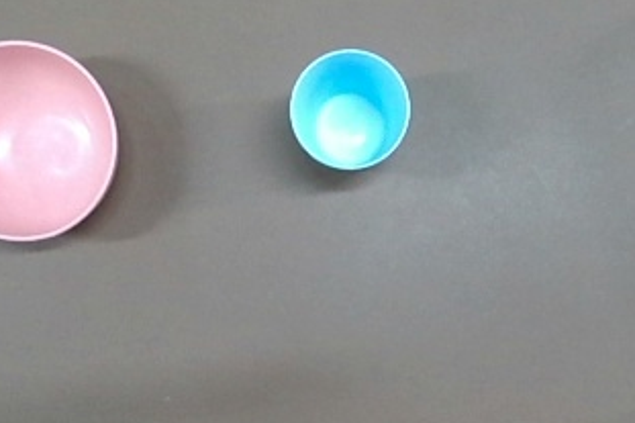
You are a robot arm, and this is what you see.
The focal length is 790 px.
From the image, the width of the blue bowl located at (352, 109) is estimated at 82 millimeters.
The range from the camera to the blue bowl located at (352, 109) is 572 millimeters.
